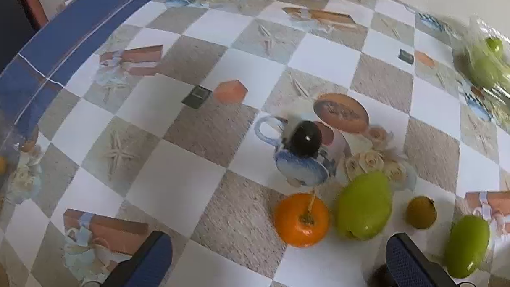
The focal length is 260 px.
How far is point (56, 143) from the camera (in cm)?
19.6
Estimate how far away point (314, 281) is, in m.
0.164
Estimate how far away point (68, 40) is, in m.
0.270
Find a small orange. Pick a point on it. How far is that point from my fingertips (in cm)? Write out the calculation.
Where the fingertips would meet: at (276, 224), depth ≈ 13.1 cm
Small orange: at (301, 215), depth ≈ 15.4 cm
Ahead = object depth − fingertip depth = 15.4 − 13.1 = 2.3 cm
Right of the fingertips ≈ 1.5 cm
Down from the fingertips ≈ 0.1 cm
Straight-line distance = √(ahead² + right² + down²) = √(2.3² + 1.5² + 0.1²) = 2.7 cm
